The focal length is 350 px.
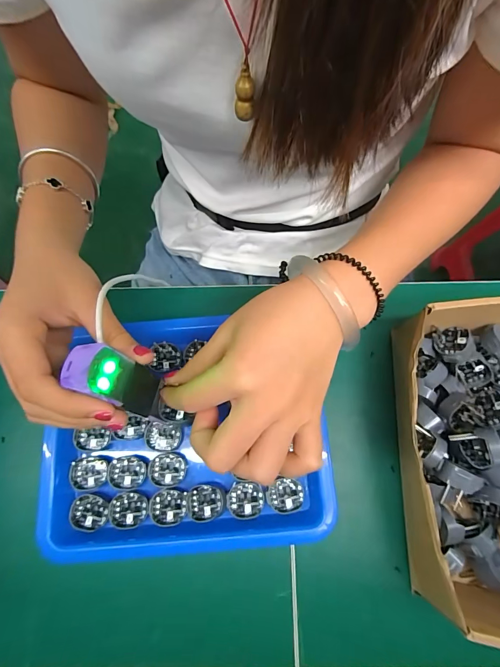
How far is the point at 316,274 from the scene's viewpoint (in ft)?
0.684

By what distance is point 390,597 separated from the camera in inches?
10.28

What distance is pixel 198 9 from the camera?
155 mm

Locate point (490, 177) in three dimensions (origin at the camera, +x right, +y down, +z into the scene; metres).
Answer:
(0.169, -0.110, 0.246)

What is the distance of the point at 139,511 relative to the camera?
10.51 inches

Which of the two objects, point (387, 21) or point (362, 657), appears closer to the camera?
point (387, 21)

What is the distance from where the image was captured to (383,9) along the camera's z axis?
0.124 meters

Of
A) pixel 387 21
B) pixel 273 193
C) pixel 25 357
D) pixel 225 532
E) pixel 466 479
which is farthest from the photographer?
pixel 273 193

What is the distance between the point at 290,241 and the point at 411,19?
22.8 centimetres

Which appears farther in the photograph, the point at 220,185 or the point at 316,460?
the point at 220,185

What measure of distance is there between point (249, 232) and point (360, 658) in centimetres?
35.9

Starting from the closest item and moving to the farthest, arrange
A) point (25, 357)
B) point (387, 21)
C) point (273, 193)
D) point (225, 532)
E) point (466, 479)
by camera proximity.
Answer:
point (387, 21) < point (25, 357) < point (466, 479) < point (225, 532) < point (273, 193)

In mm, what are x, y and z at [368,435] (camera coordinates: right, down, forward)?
(101, 86, 297)

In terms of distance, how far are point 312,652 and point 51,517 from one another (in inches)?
8.34

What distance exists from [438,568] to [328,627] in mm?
106

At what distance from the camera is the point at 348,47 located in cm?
13.7

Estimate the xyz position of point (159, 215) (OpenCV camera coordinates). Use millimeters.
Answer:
(-109, -142, 422)

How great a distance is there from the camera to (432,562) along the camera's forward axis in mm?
212

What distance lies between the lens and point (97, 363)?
18.2 cm

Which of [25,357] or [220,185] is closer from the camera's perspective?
[25,357]

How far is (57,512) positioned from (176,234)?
0.949 ft

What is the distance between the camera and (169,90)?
19.6 cm

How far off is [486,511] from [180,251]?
0.374 meters
